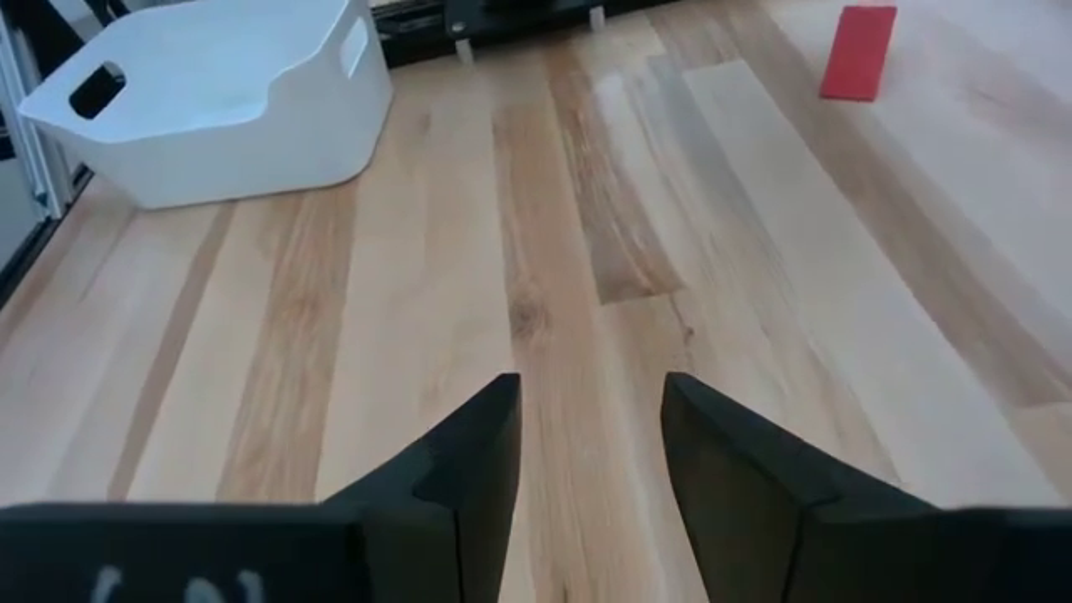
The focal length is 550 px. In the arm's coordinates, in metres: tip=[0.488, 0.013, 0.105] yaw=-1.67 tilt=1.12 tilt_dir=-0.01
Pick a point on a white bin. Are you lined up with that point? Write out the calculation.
White bin: pixel (298, 97)
Spot straight below the gripper: (634, 567)
Gap right in the picture ≈ -0.157 m
Gap up in the picture ≈ 0.237 m
Picture right, in the arm's axes = (cos(yaw), sin(yaw)) = (cos(-1.67), sin(-1.67)) = (-0.099, -0.995)
Picture up, in the arm's axes = (-sin(yaw), cos(yaw)) = (0.995, -0.099)
Move = gap right × picture right + gap up × picture up = -0.157 × (-0.099, -0.995) + 0.237 × (0.995, -0.099) = (0.251, 0.133) m
New position = tip + move = (0.488, 0.013) + (0.251, 0.133) = (0.739, 0.146) m
Distance to move = √(0.251² + 0.133²) = 0.284 m
Lined up (within 0.02 m)? 0.284 ≥ 0.02, so no
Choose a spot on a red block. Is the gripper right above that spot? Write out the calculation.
Red block: pixel (865, 25)
Spot straight below the gripper: (634, 567)
Gap right in the picture ≈ 0.171 m
Gap up in the picture ≈ 0.279 m
Picture right, in the arm's axes = (cos(yaw), sin(yaw)) = (cos(-1.67), sin(-1.67)) = (-0.099, -0.995)
Picture up, in the arm's axes = (-sin(yaw), cos(yaw)) = (0.995, -0.099)
Move = gap right × picture right + gap up × picture up = 0.171 × (-0.099, -0.995) + 0.279 × (0.995, -0.099) = (0.261, -0.198) m
New position = tip + move = (0.488, 0.013) + (0.261, -0.198) = (0.749, -0.185) m
Distance to move = √(0.261² + (-0.198)²) = 0.328 m
Lined up (within 0.02 m)? 0.328 ≥ 0.02, so no
